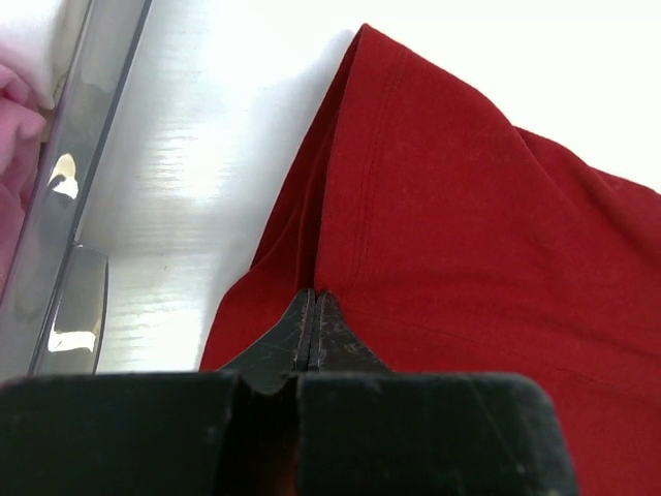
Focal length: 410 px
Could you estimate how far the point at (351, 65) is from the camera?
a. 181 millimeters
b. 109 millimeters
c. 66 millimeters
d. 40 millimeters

a. 181 millimeters

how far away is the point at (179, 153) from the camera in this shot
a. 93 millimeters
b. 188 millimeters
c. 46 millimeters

b. 188 millimeters

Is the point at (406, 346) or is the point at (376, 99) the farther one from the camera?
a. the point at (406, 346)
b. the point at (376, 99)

a. the point at (406, 346)

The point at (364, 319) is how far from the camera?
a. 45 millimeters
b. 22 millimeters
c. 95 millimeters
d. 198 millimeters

d. 198 millimeters

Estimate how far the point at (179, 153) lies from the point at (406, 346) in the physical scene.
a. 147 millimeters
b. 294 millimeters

a. 147 millimeters

